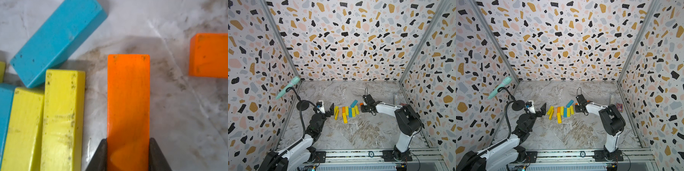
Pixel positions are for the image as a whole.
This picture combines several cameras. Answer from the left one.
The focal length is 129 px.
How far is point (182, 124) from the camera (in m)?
0.10
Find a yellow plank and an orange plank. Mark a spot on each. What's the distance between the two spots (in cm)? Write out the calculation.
Yellow plank: at (64, 117), depth ≈ 10.5 cm
Orange plank: at (128, 97), depth ≈ 8.5 cm
Offset across the image ≈ 5.6 cm
Depth offset = 10.5 − 8.5 = 2.0 cm
Total distance = √(offset across the image² + depth offset²) = √(5.6² + 2.0²) = 5.9 cm
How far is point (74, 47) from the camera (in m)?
0.11
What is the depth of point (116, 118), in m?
0.09
